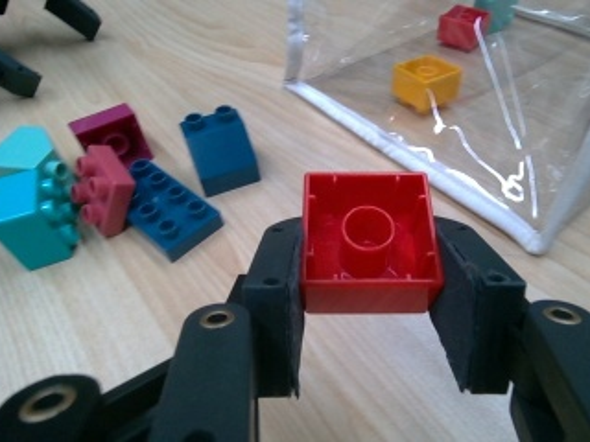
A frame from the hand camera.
1. How wide is the orange brick at (424, 80) where the fingers would close on it in inches? Answer in JSON.
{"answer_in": 1.8}
2. From this vantage point, how far off is the orange brick at (424, 80) in inches? Answer in JSON.
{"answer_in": 9.8}
